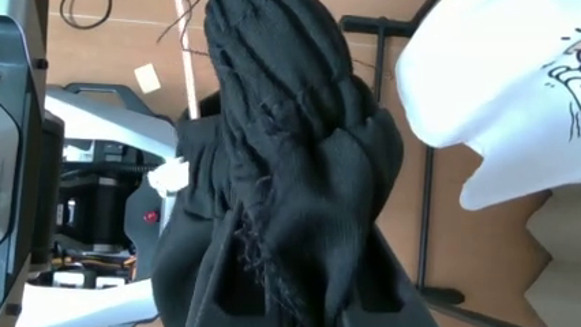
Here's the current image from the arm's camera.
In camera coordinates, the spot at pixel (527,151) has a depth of 722 millimeters.
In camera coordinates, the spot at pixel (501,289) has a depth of 1228 millimeters.
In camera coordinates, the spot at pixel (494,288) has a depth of 1227 millimeters.
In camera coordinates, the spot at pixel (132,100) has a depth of 1030 millimeters.
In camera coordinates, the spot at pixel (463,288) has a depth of 1218 millimeters.
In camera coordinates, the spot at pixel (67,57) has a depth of 1246 millimeters.
